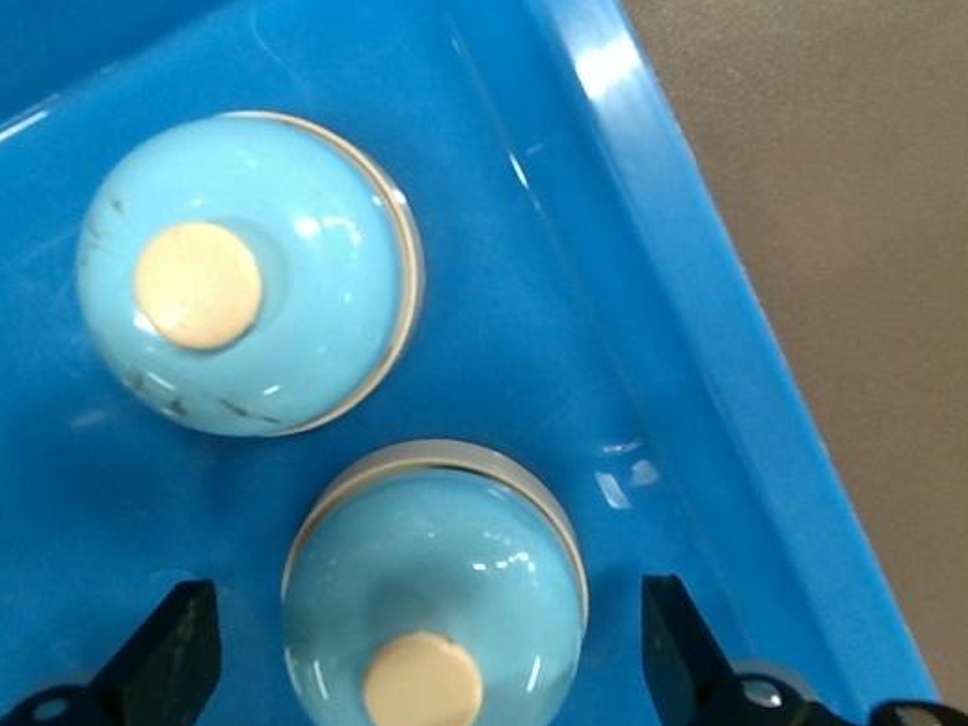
Looking at the wrist feed, should the fingers be moved up or down to point at the tray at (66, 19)? -> up
From this vantage point, how far off is the tray, in centimetres? -> 13.5
what's the side-to-side gap from the fingers to the tray
Give it in centimetres. Positive means left. -> 6.7
